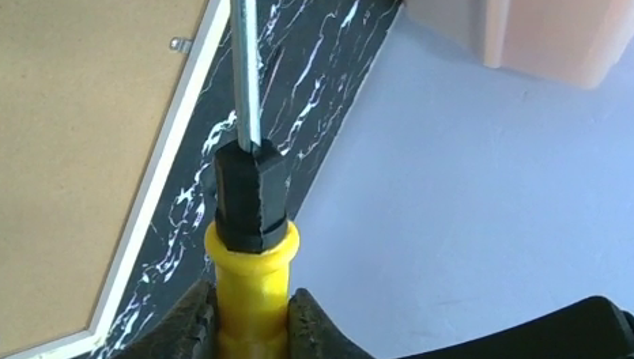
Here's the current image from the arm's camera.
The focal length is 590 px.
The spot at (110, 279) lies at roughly 39 centimeters from the camera.
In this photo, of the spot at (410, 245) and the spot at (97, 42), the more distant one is the spot at (410, 245).
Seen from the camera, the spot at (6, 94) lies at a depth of 26 centimeters.
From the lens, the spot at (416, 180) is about 72 centimeters away.
